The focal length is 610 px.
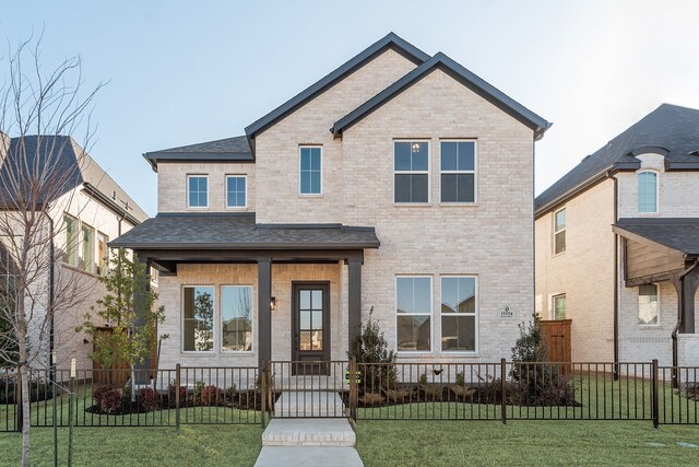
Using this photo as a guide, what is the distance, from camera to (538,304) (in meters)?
24.7

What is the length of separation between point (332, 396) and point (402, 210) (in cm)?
472

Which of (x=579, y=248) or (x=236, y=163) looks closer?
(x=236, y=163)

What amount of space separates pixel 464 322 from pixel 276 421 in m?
5.77

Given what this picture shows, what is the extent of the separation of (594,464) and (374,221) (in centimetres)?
769

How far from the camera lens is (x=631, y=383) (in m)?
16.5

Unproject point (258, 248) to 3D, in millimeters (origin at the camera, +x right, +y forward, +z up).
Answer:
(-2065, 13734, -346)

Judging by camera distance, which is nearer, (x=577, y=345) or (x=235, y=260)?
(x=235, y=260)

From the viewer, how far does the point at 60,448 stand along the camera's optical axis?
8727 mm

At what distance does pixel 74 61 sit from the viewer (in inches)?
299

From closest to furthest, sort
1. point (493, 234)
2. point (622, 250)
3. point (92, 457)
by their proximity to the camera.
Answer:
point (92, 457) → point (493, 234) → point (622, 250)

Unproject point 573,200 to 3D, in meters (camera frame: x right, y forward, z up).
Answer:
(7.61, 20.58, 1.11)

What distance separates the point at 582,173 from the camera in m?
21.1

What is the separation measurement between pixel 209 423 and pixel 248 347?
575cm

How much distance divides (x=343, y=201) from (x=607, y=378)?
32.5 feet

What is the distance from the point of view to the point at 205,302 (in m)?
15.9

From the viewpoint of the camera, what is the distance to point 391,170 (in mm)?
14484

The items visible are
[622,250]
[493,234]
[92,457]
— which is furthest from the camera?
[622,250]

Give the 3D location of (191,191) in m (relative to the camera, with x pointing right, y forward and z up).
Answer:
(-4.31, 16.56, 1.13)

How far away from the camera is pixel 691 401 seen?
12.8 meters

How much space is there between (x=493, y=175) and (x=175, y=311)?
868 centimetres

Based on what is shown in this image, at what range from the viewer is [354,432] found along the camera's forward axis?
945 centimetres
